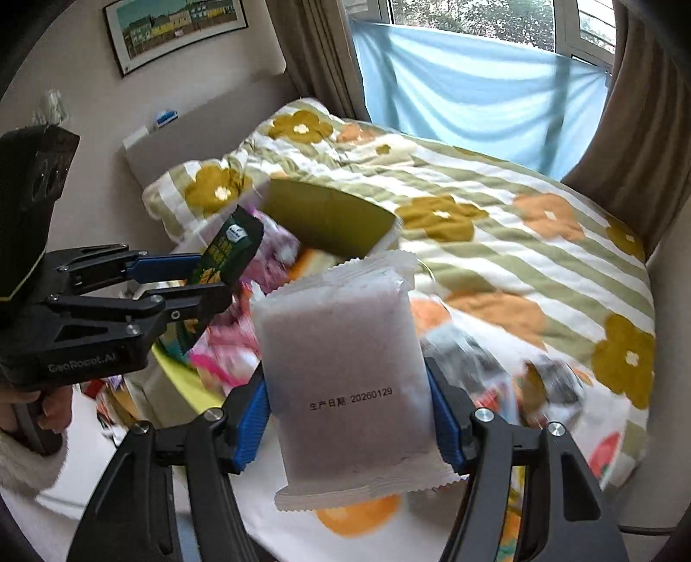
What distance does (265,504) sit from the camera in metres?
0.223

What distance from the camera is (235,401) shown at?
8.4 cm

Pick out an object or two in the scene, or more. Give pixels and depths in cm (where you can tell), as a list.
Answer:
- white fruit-print tablecloth (359, 532)
- frosted white packet (341, 355): 9.6 cm
- green packet (227, 250)
- box (328, 216): 38.9 cm

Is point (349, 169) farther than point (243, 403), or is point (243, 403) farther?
point (349, 169)

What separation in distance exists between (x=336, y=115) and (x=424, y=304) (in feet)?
4.541

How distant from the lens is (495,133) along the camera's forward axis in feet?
3.107

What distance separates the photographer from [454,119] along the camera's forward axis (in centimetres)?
103.5

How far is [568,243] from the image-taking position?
22.43 inches

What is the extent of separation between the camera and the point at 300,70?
3.515 ft

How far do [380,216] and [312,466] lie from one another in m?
0.286

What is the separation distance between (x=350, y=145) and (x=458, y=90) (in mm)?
629

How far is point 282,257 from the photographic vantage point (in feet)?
1.171

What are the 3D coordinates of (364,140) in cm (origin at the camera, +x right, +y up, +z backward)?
(8.8, 67.3, -101.8)

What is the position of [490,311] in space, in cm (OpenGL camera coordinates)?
(32.2, -3.7, -52.0)

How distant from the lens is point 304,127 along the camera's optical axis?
3.405ft

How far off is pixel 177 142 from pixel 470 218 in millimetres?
1215

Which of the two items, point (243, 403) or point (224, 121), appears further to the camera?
point (224, 121)

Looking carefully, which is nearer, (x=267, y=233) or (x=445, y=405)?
(x=445, y=405)
